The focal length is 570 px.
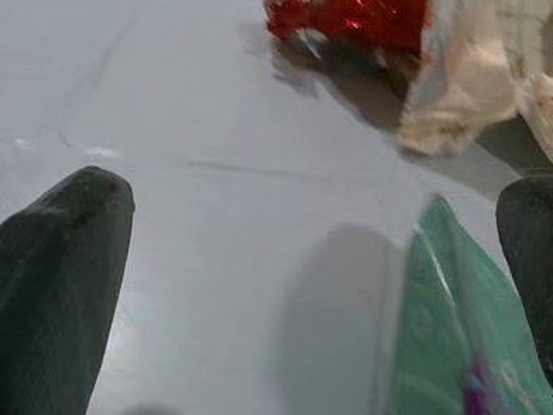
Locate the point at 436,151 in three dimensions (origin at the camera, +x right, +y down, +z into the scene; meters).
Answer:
(0.052, -0.018, 0.185)

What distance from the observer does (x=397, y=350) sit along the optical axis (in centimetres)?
13.3

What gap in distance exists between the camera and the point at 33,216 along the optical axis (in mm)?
76

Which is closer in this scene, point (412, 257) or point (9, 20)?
point (412, 257)

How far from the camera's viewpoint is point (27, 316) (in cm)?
6.3

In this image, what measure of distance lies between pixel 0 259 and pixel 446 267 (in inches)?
4.11

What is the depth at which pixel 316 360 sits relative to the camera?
13.1 centimetres

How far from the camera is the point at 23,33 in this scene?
211 millimetres

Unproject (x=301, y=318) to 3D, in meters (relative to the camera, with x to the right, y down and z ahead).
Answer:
(0.006, 0.026, 0.138)

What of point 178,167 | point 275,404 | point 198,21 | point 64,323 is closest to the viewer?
point 64,323

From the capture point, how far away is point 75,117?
181 mm

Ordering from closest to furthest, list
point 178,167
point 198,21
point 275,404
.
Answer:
point 275,404, point 178,167, point 198,21

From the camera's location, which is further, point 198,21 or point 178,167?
point 198,21

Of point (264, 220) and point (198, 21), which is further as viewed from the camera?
point (198, 21)

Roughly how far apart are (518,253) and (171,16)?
0.596 ft

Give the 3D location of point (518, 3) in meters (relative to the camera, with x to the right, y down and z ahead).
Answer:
(0.076, -0.064, 0.175)

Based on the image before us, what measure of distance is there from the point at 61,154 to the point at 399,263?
4.02 inches

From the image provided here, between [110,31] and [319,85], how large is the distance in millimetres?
84

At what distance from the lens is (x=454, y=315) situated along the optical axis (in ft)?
0.429

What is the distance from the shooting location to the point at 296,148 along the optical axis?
18.3 centimetres

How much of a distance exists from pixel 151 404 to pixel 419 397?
5.6cm

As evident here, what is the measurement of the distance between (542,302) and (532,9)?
12.5 cm

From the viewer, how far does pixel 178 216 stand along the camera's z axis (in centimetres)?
15.7
